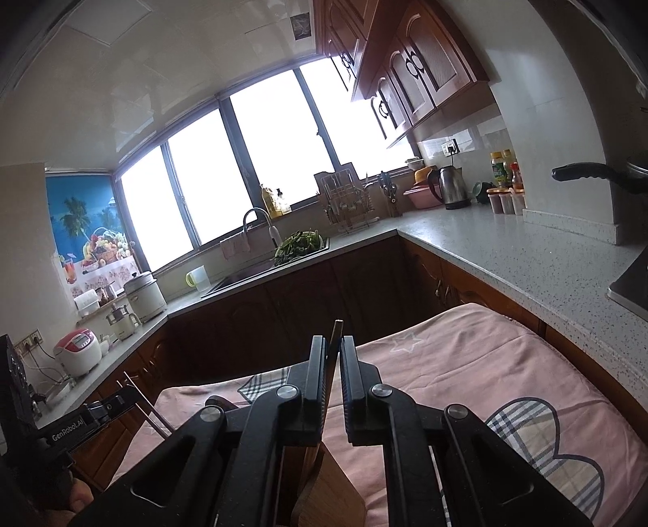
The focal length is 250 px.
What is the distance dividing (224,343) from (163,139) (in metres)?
1.881

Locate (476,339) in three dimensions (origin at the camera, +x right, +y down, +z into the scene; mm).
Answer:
(240, 100, 348)

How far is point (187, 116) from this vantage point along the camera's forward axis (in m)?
1.568

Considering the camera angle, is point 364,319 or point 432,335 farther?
point 364,319

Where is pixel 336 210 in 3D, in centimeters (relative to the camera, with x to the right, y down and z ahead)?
(4.5, -41.4, 148.8)

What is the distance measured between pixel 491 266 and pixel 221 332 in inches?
53.20

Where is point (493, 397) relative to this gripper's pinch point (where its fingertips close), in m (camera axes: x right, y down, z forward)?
(0.204, 0.112, 0.106)

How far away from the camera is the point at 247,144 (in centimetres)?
173.1

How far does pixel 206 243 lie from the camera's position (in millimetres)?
1914

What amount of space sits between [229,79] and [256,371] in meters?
2.184

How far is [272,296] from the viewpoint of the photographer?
1.263 m

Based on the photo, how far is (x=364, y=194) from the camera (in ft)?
4.860

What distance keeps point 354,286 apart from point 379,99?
3.801 feet

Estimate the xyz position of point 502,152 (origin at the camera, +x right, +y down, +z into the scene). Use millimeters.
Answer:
(739, -536, 774)

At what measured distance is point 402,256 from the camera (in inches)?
46.91

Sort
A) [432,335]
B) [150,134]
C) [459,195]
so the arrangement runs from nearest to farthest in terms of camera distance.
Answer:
[432,335], [459,195], [150,134]

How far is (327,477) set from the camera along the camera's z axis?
0.131 metres

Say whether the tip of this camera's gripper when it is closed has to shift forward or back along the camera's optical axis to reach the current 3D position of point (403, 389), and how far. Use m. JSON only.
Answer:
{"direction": "forward", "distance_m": 0.198}

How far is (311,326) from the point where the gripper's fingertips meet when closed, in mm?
1208

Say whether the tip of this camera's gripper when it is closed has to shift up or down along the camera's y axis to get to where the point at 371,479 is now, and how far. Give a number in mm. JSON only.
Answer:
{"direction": "down", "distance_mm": 188}

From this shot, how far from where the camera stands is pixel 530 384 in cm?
21.4

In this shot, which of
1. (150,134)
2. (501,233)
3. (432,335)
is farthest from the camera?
(150,134)

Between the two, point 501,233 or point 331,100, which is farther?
point 331,100

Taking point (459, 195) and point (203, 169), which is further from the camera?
point (203, 169)

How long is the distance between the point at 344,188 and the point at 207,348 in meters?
1.299

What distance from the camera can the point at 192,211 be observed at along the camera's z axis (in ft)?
6.154

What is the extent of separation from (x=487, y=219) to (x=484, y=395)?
2.407 ft
